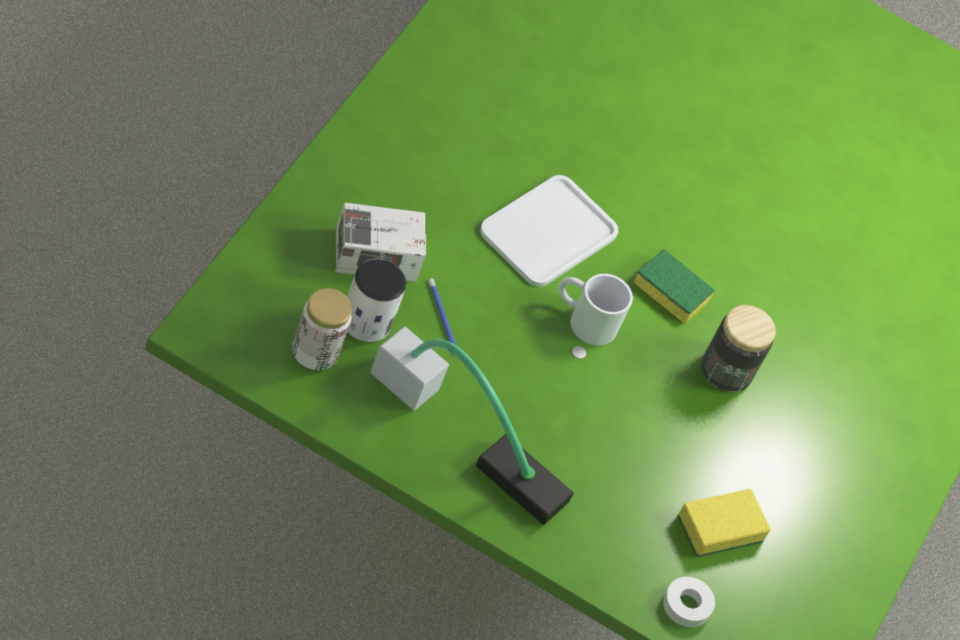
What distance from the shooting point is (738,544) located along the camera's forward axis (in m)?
3.691

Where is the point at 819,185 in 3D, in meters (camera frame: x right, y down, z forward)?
(0.537, -0.213, 4.144)

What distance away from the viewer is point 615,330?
3838 mm

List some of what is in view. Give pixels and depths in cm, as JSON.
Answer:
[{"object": "pencil", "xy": [441, 311], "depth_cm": 381.3}, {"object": "tray", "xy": [549, 230], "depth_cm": 395.5}]

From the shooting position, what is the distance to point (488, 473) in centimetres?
366.4

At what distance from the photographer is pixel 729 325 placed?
3779mm

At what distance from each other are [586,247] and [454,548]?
0.698 metres

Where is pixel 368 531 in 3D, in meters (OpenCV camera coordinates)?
(-0.186, 0.354, 4.383)

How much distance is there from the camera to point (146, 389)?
174.88 inches

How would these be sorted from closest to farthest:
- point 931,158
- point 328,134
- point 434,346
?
point 434,346 < point 328,134 < point 931,158

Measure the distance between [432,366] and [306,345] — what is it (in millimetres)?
179

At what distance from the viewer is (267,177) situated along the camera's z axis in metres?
4.770

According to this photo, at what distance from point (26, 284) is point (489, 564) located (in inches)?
36.68

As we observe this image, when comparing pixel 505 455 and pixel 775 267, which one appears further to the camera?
pixel 775 267

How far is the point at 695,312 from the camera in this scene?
3921mm

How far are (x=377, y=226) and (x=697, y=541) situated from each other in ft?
2.131

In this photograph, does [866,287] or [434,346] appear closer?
[434,346]

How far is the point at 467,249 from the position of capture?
153.55 inches
